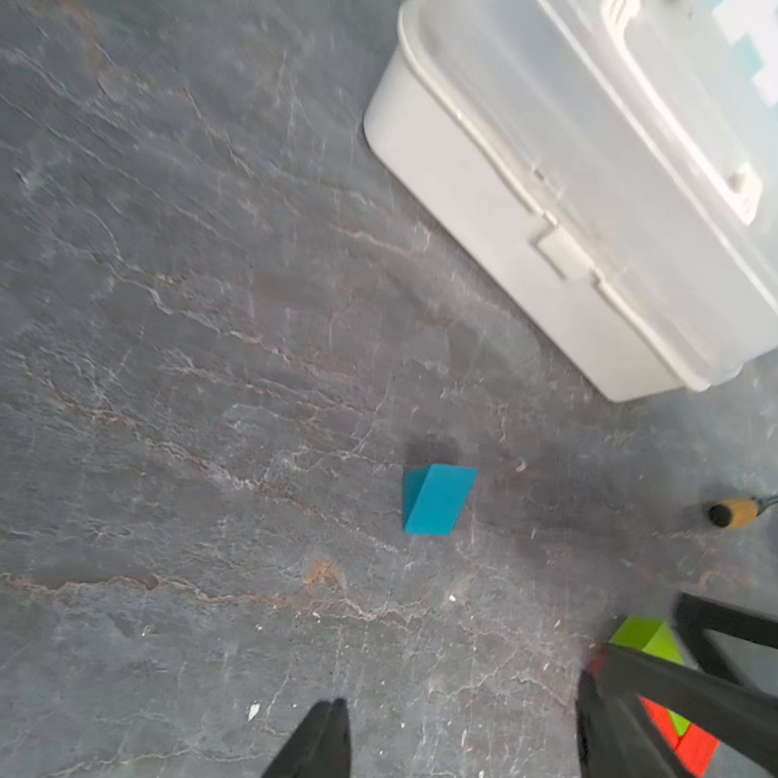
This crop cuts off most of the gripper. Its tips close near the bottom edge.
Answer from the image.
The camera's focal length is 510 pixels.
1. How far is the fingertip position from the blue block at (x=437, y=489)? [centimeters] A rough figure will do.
17
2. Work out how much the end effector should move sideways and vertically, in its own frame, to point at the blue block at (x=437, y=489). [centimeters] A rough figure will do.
1 to the left, 5 down
